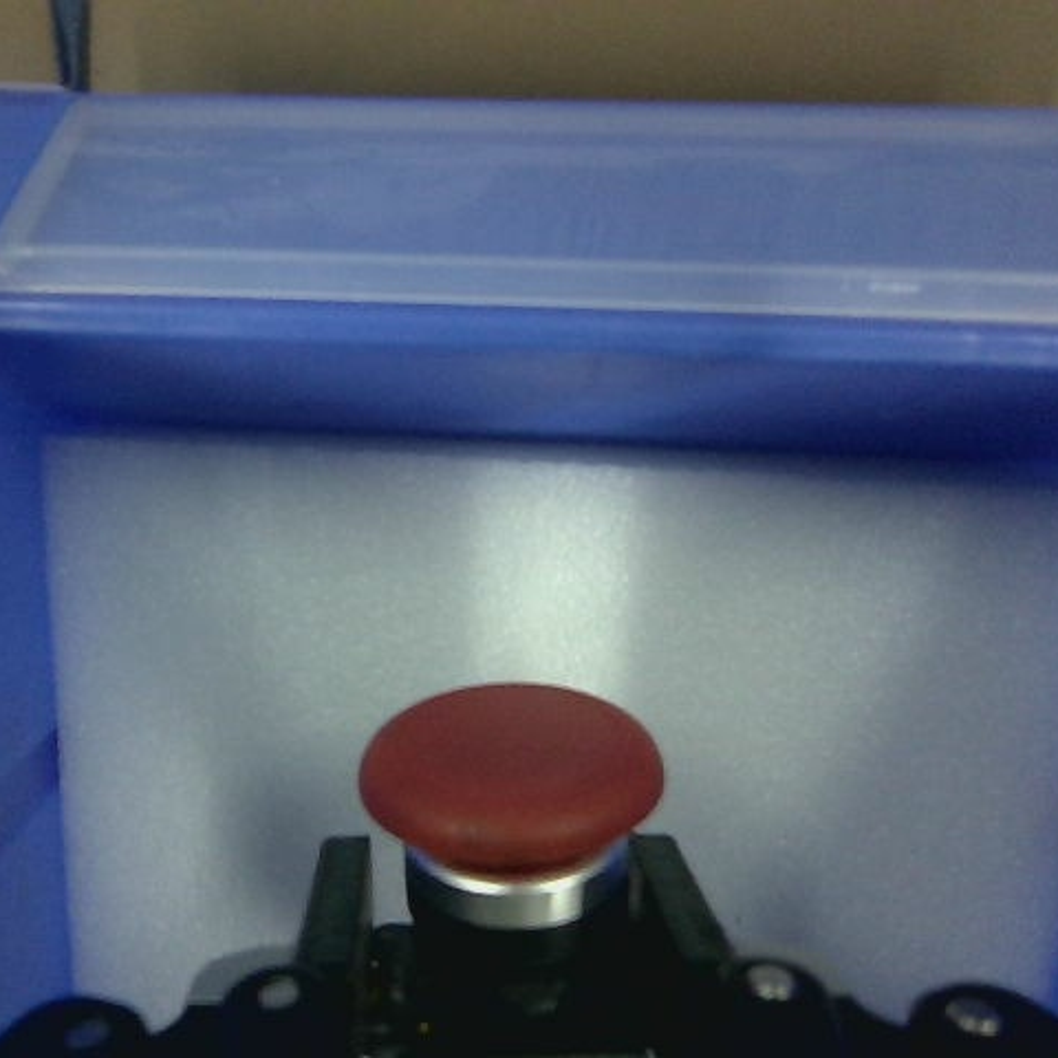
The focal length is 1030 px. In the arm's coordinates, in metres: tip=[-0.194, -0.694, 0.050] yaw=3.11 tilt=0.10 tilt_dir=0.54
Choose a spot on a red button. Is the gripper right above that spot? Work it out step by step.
Red button: pixel (501, 781)
Going straight down, the gripper lands at: (496, 898)
Offset right in the picture: about 0.002 m
Offset up in the picture: about 0.028 m
Picture right, in the arm's axes = (cos(yaw), sin(yaw)) = (cos(3.11), sin(3.11)) = (-1.000, 0.032)
Picture up, in the arm's axes = (-sin(yaw), cos(yaw)) = (-0.032, -1.000)
Move = offset right * picture right + offset up * picture up = 0.002 * (-1.000, 0.032) + 0.028 * (-0.032, -1.000) = (-0.003, -0.028) m
Goal = tip + move = (-0.194, -0.694) + (-0.003, -0.028) = (-0.197, -0.722) m
Length of the move = sqrt((-0.003)^2 + (-0.028)^2) = 0.028 m
Lined up (within 0.02 m)? 0.028 >= 0.02, so no
